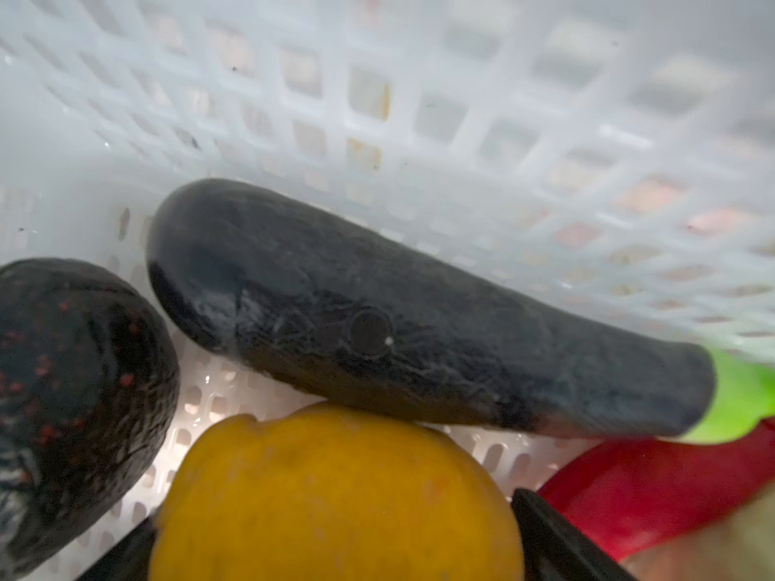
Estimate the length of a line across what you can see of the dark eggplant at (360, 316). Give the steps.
Physical span ≈ 13.1 cm
Endpoints: (148, 241), (709, 441)
Span in the image = sqrt((709 - 148)^2 + (441 - 241)^2) = 596 px
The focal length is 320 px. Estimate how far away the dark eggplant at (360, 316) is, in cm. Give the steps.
Distance = focal length * physical span / span in the image = 320 * 13.1 / 596 = 7.0 cm
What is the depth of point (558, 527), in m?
0.07
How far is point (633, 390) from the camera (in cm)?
7.2
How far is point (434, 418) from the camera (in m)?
0.07
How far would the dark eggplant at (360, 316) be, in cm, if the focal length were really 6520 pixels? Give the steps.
Distance = focal length * physical span / span in the image = 6520 * 13.1 / 596 = 143.3 cm
